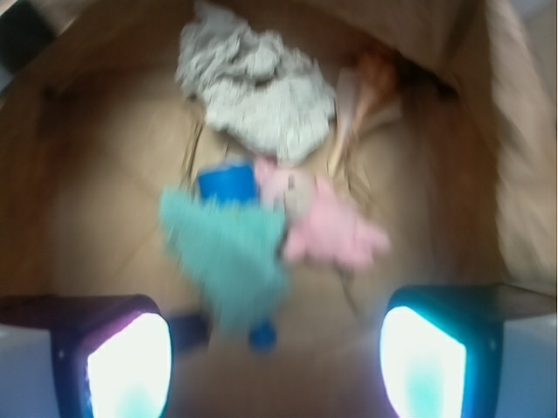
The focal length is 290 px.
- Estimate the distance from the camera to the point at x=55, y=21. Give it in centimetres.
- Approx. 9.9 centimeters.
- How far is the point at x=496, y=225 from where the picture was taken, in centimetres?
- Approx. 10.0 centimeters.
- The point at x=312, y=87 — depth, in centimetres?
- Approx. 17.6 centimeters.
